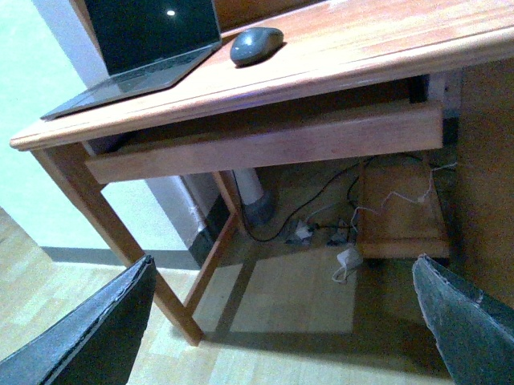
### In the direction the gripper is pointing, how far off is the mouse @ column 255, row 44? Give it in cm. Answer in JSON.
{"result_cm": 37.4}

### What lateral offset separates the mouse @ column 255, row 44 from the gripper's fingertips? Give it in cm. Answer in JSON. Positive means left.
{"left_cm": 1.1}

